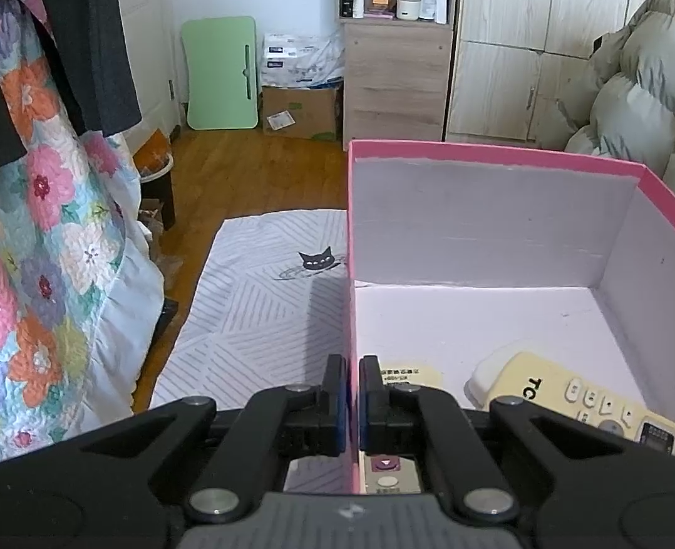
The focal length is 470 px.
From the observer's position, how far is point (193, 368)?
0.872 feet

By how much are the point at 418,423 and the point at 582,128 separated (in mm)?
1235

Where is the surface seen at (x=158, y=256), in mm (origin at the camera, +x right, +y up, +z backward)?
(-595, 57, -1483)

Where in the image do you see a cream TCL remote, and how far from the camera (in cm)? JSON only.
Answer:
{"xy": [581, 403], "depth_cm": 21.0}

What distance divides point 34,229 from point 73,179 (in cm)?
14.0

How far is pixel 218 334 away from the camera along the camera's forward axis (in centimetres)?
28.8

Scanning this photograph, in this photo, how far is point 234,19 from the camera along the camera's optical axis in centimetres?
193.1

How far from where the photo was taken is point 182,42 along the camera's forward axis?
201.5cm

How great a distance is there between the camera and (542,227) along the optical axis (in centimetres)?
29.0

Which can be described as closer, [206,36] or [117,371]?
[117,371]

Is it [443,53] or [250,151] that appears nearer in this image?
[443,53]

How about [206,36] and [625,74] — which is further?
[206,36]

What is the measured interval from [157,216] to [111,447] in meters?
1.548

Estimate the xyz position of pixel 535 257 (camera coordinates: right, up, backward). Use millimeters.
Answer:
(138, 11, -307)

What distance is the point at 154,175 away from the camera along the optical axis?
1413 mm

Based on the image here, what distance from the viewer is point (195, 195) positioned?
178.5 cm

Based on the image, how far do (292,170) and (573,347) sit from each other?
175.1cm

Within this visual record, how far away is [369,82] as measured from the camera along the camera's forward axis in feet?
6.056
